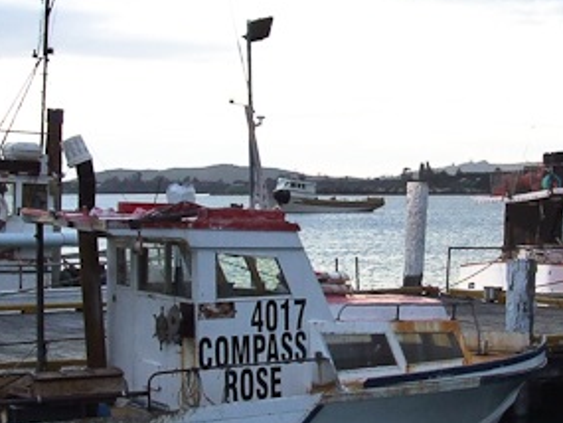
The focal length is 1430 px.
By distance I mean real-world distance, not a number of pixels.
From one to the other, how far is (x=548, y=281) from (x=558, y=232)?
324cm

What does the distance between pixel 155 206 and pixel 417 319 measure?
12.2 feet

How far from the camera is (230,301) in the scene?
16659mm

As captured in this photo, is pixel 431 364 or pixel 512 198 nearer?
pixel 431 364

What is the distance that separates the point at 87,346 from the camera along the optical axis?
1782 centimetres

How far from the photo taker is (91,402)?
16.4 meters

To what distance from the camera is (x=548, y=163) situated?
1299 inches

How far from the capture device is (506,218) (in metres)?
33.8

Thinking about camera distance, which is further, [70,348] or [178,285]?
[70,348]

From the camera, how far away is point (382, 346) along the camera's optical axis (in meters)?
17.7

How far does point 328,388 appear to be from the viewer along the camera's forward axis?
56.0 ft

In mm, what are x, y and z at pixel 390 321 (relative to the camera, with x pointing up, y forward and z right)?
(-1382, 18069, 1367)

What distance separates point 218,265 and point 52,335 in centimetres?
719

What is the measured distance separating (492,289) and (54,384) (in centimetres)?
1347

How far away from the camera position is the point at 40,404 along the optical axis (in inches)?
633

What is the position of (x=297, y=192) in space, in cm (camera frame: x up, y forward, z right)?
(24, 1844, 21)

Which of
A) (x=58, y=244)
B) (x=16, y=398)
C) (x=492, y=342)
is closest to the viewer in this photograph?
(x=16, y=398)

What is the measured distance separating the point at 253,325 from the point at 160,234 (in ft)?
4.97

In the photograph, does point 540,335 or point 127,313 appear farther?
point 540,335

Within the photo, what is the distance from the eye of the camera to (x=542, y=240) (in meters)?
33.0

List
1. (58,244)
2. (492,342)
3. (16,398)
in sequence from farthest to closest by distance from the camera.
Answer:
1. (58,244)
2. (492,342)
3. (16,398)

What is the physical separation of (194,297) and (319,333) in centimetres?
159

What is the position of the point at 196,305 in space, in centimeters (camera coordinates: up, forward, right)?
(-105, 1649, -93)
